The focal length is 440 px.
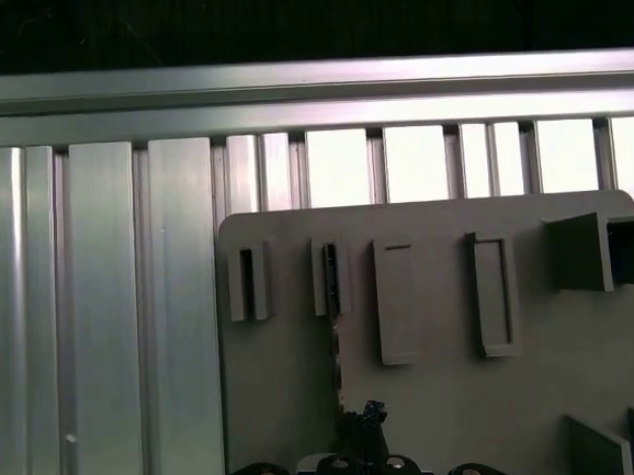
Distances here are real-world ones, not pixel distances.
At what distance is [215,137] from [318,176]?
0.056 metres

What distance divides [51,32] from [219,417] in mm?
1197

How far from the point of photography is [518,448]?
202mm

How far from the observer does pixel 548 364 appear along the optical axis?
205 mm

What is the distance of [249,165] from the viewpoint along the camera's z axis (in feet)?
0.722

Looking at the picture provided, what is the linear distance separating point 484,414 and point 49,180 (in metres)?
0.243

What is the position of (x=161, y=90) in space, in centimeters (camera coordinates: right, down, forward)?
(-7.8, -7.4, 22.1)

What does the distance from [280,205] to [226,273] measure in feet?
0.140

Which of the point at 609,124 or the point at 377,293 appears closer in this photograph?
the point at 377,293

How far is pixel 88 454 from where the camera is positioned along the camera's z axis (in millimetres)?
208

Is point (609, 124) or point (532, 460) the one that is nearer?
point (532, 460)

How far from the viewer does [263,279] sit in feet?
0.616

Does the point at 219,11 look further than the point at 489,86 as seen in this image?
Yes

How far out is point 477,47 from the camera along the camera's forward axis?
3.435 ft

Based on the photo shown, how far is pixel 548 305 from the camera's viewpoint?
0.682ft

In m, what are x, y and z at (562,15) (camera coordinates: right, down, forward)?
(0.543, -0.491, 0.945)

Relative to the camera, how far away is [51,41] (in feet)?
3.500

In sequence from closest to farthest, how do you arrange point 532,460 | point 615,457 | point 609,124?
point 615,457, point 532,460, point 609,124

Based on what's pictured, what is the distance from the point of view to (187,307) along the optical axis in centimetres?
21.3

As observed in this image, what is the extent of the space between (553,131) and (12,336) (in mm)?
290

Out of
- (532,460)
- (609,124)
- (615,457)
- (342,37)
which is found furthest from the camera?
(342,37)

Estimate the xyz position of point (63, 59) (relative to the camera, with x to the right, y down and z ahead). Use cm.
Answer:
(-61.1, -42.8, 106.2)

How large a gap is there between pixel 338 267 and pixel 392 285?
3.0 centimetres
